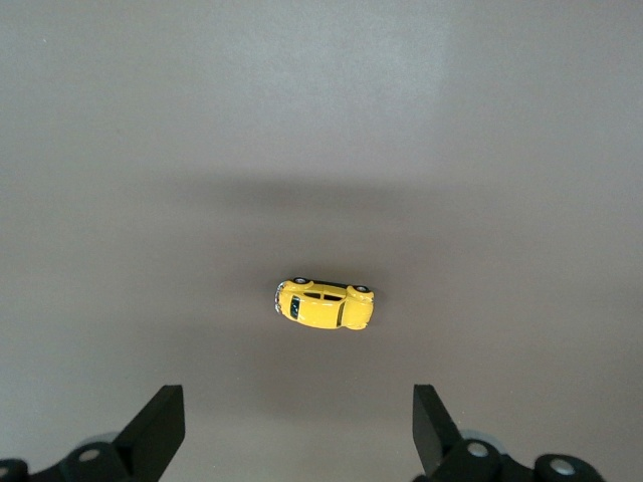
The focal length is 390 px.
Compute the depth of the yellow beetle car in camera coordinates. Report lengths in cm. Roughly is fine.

41 centimetres.

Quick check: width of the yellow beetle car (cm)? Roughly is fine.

5 centimetres.

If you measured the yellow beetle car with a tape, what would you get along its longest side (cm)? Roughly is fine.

11 centimetres.

